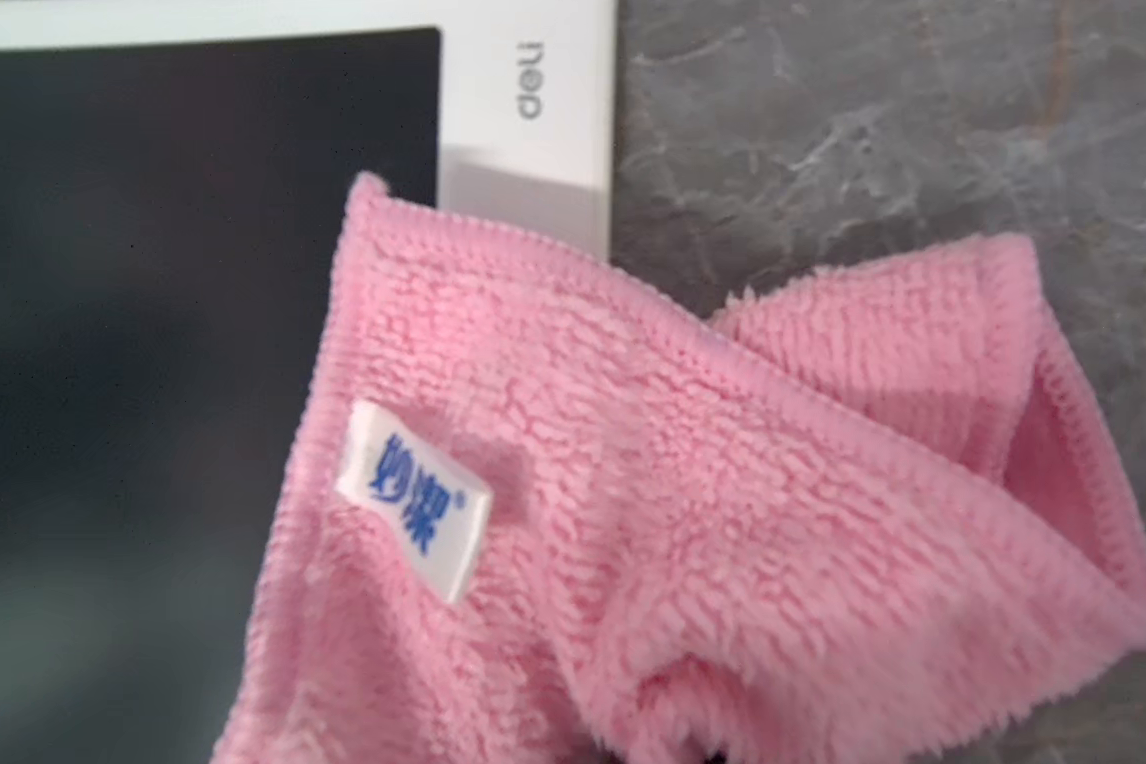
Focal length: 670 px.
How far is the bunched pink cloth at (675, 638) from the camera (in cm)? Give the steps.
Actual size: about 11.2 cm
Edges: (255, 599), (1094, 678)
Size in pixels = sqrt((1094 - 255)^2 + (678 - 599)^2) = 843 px
Depth = focal length * actual size / size in pixels = 670 * 11.2 / 843 = 8.9 cm
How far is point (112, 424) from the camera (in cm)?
11.6
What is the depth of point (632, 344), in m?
0.092
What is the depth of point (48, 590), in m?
0.118
